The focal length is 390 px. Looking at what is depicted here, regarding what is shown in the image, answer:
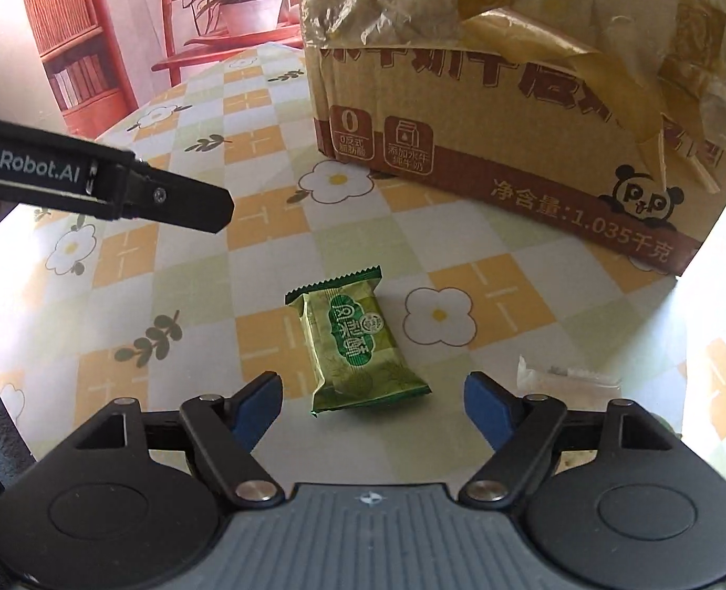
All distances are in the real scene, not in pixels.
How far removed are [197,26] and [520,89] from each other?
0.781m

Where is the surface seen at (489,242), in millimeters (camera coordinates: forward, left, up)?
(218, -73, 30)

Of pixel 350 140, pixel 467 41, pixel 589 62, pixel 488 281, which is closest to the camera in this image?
pixel 589 62

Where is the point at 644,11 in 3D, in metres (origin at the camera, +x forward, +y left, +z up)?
(0.101, -0.122, 0.122)

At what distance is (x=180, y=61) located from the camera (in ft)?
2.194

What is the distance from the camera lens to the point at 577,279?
0.197 meters

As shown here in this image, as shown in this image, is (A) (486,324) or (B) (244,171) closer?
(A) (486,324)

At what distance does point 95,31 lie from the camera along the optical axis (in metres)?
0.527

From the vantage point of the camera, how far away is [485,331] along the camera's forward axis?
182mm

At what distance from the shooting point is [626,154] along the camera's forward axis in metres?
0.159

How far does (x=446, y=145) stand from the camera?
8.56 inches

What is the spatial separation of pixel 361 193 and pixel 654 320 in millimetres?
200

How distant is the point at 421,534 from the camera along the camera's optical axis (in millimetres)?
47

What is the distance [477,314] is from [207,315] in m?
0.140

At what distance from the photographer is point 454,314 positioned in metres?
0.189

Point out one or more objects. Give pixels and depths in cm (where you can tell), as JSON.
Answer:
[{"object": "small clear wrapper", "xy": [564, 383]}, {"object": "checked tablecloth", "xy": [191, 272], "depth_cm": 21.8}, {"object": "cardboard box", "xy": [506, 110], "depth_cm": 18.0}, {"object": "green wrapped snack", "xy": [359, 343], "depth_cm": 16.4}]

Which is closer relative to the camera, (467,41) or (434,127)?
(467,41)

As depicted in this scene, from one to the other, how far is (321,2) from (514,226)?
0.180m
